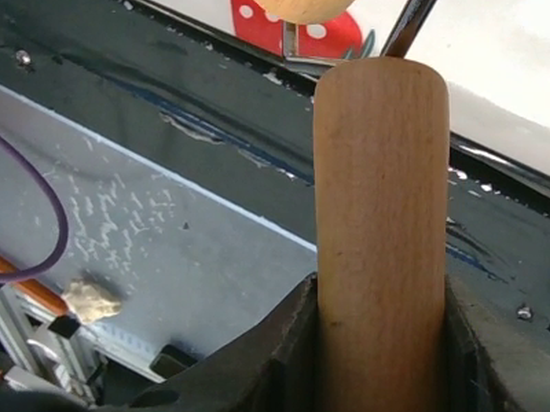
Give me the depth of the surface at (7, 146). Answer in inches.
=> I'd say 19.4 in.
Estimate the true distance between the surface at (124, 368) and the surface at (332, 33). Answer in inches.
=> Looks like 25.7 in.
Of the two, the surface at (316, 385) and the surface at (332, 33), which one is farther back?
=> That's the surface at (332, 33).
